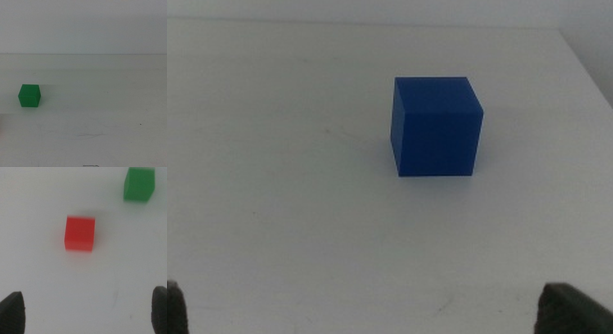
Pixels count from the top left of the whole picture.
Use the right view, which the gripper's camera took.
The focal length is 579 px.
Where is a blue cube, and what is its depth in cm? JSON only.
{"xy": [436, 125], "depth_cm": 37.5}
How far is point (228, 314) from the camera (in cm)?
29.9
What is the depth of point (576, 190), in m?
0.39
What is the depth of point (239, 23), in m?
0.62
